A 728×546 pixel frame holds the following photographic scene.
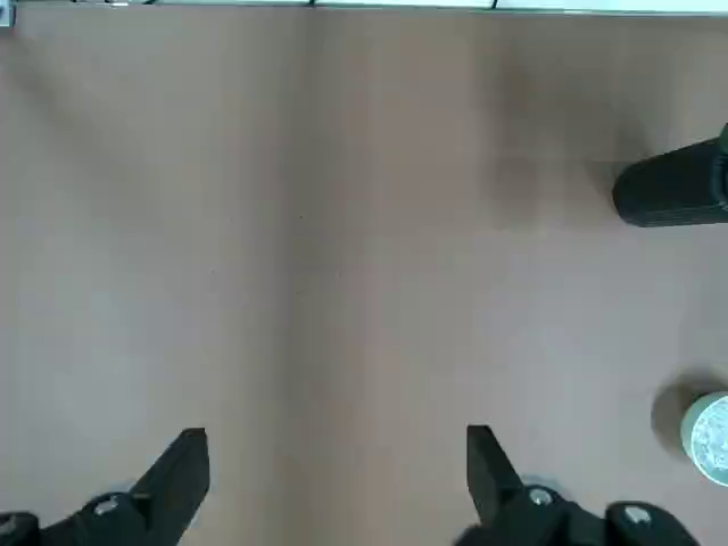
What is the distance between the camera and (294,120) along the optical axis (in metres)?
0.644

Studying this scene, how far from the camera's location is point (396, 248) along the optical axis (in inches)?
25.68

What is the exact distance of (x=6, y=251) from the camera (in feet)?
2.162

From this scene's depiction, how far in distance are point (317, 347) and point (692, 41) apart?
70.1 centimetres

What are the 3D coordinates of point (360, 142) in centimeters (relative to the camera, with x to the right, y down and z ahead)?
(-0.8, -19.3, 64.4)

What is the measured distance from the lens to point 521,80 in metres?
0.636

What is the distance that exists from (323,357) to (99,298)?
351 millimetres

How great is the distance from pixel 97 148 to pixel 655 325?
2.868 ft

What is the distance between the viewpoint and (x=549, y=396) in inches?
26.07

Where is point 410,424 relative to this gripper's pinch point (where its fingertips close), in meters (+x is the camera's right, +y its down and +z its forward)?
(0.076, 0.173, 0.512)

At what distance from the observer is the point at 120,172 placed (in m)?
0.651

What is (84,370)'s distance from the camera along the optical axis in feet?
2.193

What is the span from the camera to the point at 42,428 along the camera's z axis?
67.4cm

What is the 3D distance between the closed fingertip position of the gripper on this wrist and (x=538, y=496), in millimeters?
76

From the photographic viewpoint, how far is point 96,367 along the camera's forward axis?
26.30 inches

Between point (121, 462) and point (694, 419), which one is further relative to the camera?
point (121, 462)

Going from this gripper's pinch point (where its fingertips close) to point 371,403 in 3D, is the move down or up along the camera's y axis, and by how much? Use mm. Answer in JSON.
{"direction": "down", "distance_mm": 140}

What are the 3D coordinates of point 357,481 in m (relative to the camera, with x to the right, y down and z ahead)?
(-0.012, 0.318, 0.674)

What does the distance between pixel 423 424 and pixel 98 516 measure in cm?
61.9

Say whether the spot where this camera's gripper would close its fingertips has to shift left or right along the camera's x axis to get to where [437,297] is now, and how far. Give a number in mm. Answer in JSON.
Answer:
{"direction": "right", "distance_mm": 115}

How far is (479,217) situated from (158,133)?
48.9cm

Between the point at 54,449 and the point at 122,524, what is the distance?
0.761 meters

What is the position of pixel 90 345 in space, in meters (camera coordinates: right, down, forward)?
(-0.419, 0.107, 0.666)
